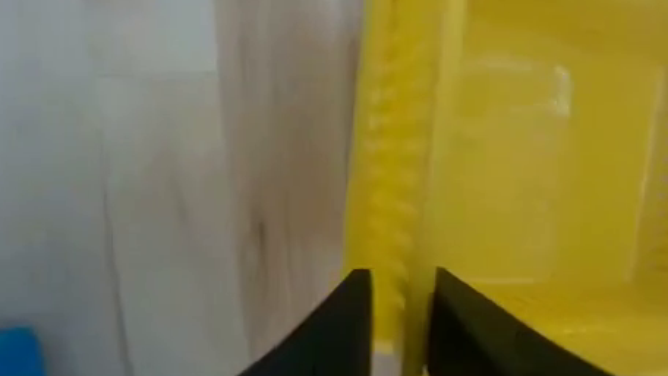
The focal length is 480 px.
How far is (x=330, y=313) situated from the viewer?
0.078m

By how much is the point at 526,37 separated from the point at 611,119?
5.3cm

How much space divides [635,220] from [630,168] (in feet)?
0.075

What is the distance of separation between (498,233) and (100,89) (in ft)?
0.521

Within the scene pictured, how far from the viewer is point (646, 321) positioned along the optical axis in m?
0.170

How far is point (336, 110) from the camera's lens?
0.186 metres

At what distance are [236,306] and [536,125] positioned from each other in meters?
0.139

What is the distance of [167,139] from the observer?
0.176 m

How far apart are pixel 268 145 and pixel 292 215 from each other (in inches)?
1.13

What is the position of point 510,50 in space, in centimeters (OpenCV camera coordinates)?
(6.7, -5.2, 18.0)

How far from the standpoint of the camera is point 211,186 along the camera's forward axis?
0.592 ft

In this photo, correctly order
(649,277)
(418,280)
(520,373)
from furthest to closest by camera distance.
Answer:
1. (649,277)
2. (418,280)
3. (520,373)

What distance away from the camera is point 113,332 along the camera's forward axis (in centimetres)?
17.8

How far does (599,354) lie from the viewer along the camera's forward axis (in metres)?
0.145

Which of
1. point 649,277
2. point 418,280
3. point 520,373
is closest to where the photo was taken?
point 520,373

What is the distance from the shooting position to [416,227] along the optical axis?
9.6cm

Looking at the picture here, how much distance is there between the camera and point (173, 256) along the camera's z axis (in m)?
0.180

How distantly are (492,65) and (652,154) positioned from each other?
8.5 centimetres

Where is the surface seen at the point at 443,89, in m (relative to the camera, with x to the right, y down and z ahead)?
(0.023, -0.021, 0.101)

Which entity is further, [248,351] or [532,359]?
[248,351]

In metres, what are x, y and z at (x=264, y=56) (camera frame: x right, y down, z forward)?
(-0.026, -0.049, 0.180)

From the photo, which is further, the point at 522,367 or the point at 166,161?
the point at 166,161
